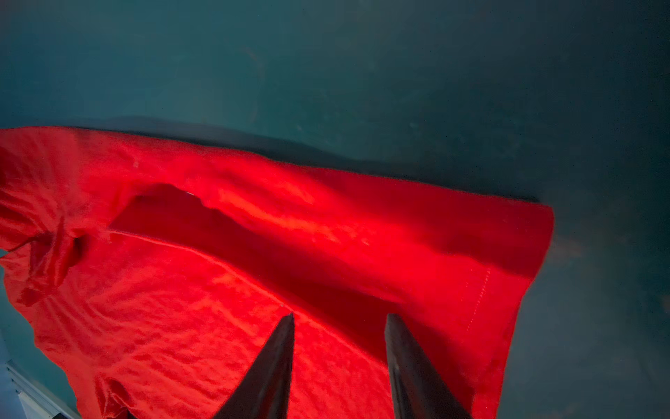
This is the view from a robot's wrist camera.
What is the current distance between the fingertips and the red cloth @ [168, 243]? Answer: Roughly 14.0 centimeters.
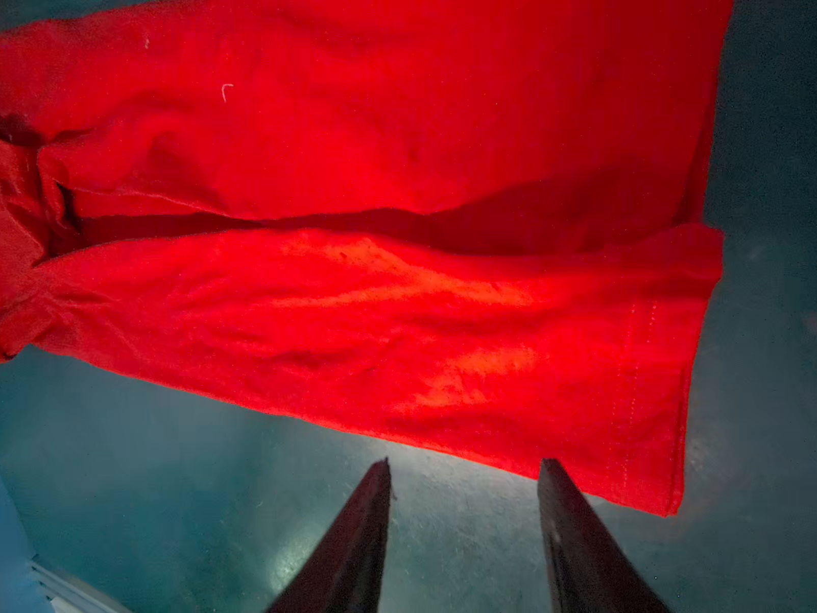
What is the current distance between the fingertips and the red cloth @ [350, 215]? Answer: Roughly 12.0 centimeters.
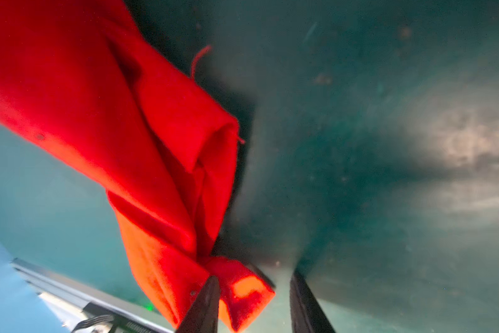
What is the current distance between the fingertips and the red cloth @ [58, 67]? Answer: Roughly 9.4 centimeters.
